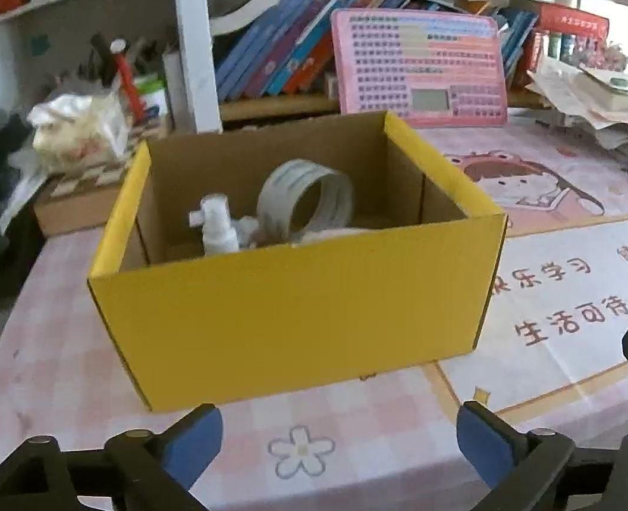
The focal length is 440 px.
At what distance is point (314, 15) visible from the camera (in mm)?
698

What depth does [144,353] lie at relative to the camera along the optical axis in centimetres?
24.6

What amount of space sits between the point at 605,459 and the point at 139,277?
213mm

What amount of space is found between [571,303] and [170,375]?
33.7 centimetres

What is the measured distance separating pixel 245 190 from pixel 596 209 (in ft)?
1.43

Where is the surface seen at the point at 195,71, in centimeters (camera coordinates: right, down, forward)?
(-18.6, -28.9, 63.7)

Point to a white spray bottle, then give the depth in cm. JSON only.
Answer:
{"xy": [217, 228], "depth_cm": 26.9}

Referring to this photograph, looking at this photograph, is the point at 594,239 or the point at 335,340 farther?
the point at 594,239

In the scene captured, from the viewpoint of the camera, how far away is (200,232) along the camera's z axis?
44.5cm

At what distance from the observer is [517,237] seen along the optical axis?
0.44 metres

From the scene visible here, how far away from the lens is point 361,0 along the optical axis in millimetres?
696

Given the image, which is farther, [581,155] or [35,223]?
[581,155]

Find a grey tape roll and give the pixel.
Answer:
(306, 201)

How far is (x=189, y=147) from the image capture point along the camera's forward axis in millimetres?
395

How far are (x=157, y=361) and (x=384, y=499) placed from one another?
6.47 inches

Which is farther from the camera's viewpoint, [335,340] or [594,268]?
[594,268]

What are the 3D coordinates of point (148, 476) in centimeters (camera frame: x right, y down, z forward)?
(-3.3, 4.2, 7.4)

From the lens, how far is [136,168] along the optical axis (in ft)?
1.12

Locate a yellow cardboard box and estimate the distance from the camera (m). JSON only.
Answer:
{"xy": [291, 308], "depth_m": 0.251}

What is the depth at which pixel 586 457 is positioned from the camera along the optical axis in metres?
0.07
